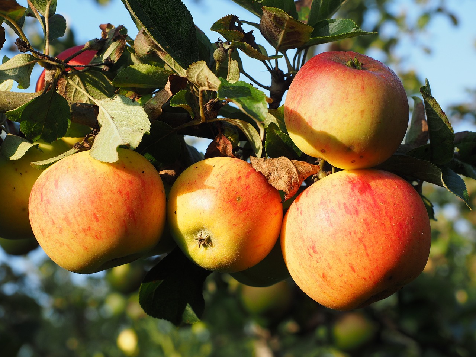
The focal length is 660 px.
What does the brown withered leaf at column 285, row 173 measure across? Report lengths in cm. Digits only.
2.1
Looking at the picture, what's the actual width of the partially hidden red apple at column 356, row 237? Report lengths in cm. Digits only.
7.4
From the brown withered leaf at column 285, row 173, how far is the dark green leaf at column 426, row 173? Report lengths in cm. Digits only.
7.8
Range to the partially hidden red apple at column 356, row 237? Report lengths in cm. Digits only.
32.2
